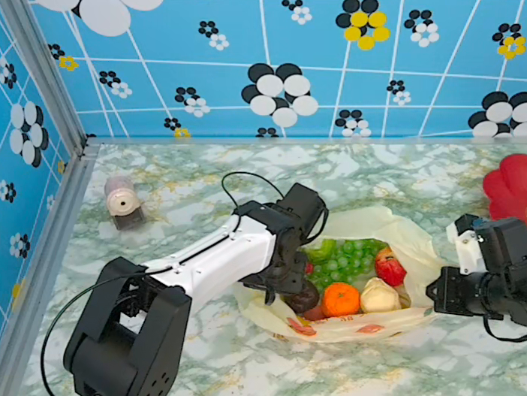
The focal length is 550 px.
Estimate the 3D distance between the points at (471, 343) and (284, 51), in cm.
64.3
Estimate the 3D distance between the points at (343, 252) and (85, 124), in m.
0.67
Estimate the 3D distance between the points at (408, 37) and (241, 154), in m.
0.42
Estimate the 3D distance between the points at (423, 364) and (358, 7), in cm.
64.5
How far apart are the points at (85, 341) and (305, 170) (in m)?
0.71
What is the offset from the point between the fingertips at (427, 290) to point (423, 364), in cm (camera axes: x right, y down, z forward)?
-0.3, 12.5, 2.1
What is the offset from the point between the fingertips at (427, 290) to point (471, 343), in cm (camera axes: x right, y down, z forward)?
8.3, 9.7, 4.0
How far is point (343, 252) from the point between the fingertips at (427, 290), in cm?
17.1
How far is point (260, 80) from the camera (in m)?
1.15
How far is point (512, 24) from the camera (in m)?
1.05
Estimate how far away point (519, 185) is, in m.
1.14
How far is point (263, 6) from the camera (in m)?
1.02
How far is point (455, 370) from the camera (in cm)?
90.1
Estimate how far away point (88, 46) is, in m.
1.07
